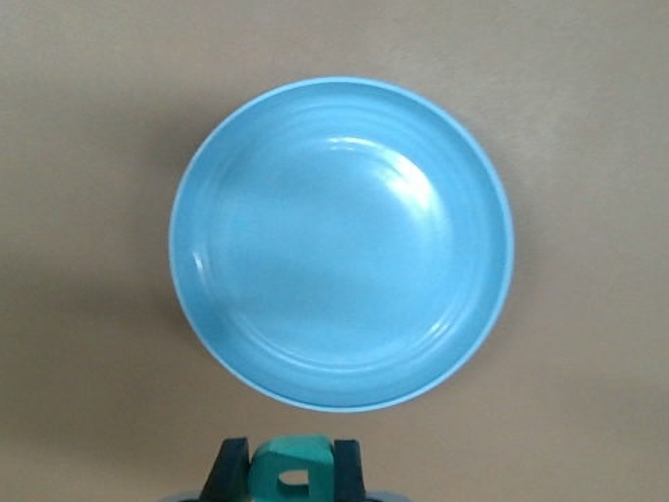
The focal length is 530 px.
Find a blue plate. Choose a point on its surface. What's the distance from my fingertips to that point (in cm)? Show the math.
Where the fingertips would meet: pixel (290, 465), depth: about 16.4 cm
Blue plate: pixel (342, 237), depth: about 32.1 cm
Ahead = object depth - fingertip depth = 32.1 - 16.4 = 15.7 cm
Right of the fingertips: about 2.1 cm
Down from the fingertips: about -8.1 cm
Total distance = sqrt(ahead^2 + right^2 + down^2) = sqrt(15.7^2 + 2.1^2 + (-8.1)^2) = 17.8 cm
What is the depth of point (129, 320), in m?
0.352
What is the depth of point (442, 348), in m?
0.322
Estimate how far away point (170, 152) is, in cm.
32.1
